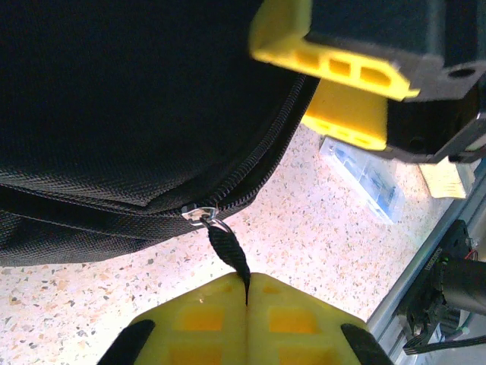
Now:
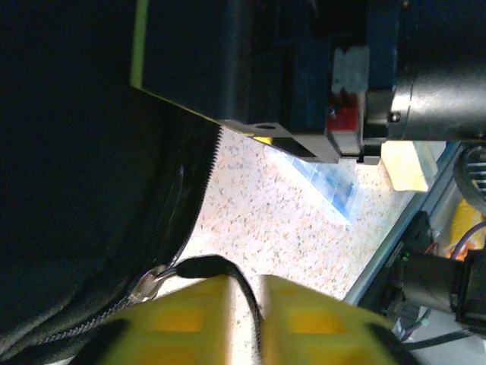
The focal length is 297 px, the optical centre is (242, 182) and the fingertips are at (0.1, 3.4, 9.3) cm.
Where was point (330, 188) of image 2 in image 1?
[376, 188]
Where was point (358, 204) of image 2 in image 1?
[399, 207]
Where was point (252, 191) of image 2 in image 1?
[309, 187]
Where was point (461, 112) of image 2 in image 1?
out of view
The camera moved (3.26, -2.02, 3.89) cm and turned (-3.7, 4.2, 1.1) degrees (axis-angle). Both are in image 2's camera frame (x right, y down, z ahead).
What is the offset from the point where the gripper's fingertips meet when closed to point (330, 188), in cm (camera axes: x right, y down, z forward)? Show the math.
Match in image 1: (376, 188)
Lens distortion: small
Corrected for the turn = (376, 188) rotated by (3.7, -4.2, -1.1) degrees = (351, 167)
Parallax in x = 351 − 330 = 21 px
Pixels from centre = 351 − 242 = 109 px
Depth = (focal length × move right − pixels from centre × move ahead) / parallax = (297 × 3.26 − 109 × 3.89) / 21 = (968.22 − 424.01) / 21 = 544.21 / 21 = 25.9 cm
Right of the camera = (x − centre x) × depth / focal length = (330 − 242) × 25.9 / 297 = 7.7 cm
Down from the camera = (y − centre y) × depth / focal length = (188 − 182) × 25.9 / 297 = 0.5 cm
From the fingertips = (right, down, depth) − fingertips = (7.7, 0.5, 25.9) − (0.1, 3.4, 9.3) = (7.6, -2.9, 16.6) cm
Between the fingers? no
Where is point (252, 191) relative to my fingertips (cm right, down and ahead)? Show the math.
Match in image 1: (309, 187)
Lens distortion: small
Corrected for the turn = (309, 187) rotated by (3.7, -4.2, -1.1) degrees = (286, 167)
Parallax in x = 286 − 252 = 34 px
Pixels from centre = 286 − 242 = 44 px
Depth = (focal length × move right − pixels from centre × move ahead) / parallax = (297 × 3.26 − 44 × 3.89) / 34 = (968.22 − 171.16) / 34 = 797.06 / 34 = 23.4 cm
Right of the camera = (x − centre x) × depth / focal length = (252 − 242) × 23.4 / 297 = 0.8 cm
Down from the camera = (y − centre y) × depth / focal length = (191 − 182) × 23.4 / 297 = 0.7 cm
From the fingertips = (right, down, depth) − fingertips = (0.8, 0.7, 23.4) − (0.1, 3.4, 9.3) = (0.7, -2.7, 14.1) cm
Between the fingers? no
